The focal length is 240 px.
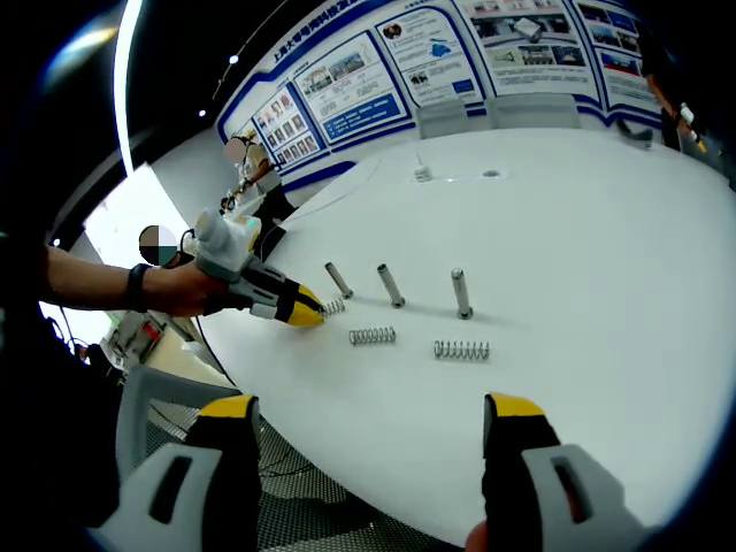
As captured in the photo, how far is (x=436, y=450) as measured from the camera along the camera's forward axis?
0.152m

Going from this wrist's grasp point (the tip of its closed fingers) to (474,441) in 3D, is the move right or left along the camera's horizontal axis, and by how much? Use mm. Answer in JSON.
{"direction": "right", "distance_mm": 74}

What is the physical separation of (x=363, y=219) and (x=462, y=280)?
36.2 centimetres

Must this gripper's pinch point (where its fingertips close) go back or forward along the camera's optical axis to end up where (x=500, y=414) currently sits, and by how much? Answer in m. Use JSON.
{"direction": "back", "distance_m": 0.042}

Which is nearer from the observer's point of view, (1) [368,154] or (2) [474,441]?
(2) [474,441]

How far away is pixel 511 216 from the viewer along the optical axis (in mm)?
324

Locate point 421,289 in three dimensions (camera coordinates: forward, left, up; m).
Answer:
(0.293, -0.060, -0.005)

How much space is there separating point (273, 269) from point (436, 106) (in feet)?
6.670

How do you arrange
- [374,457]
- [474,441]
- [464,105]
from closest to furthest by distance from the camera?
[474,441]
[374,457]
[464,105]

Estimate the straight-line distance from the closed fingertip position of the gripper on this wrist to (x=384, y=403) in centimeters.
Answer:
9.0

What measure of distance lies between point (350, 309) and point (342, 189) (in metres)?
0.620

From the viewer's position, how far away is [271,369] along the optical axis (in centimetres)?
29.2

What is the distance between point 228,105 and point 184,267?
4.485 m

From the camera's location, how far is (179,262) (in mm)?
934

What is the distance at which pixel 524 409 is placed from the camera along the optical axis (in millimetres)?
82

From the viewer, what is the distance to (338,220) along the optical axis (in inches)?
22.98

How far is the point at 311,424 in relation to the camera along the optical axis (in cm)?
21.0

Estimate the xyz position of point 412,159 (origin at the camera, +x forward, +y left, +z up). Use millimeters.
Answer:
(784, -143, 455)

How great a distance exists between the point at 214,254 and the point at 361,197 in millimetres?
502

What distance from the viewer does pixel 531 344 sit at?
0.180 m

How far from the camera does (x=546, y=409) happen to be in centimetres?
13.4

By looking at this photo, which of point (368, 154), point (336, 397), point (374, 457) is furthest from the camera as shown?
point (368, 154)

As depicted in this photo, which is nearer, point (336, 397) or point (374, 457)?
point (374, 457)

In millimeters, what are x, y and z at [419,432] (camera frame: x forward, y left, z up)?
(169, -38, -121)

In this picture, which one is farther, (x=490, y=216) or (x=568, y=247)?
(x=490, y=216)

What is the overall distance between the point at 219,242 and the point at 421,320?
233 millimetres

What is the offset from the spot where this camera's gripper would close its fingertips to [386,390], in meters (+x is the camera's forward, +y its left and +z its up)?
(0.087, -0.009, -0.037)
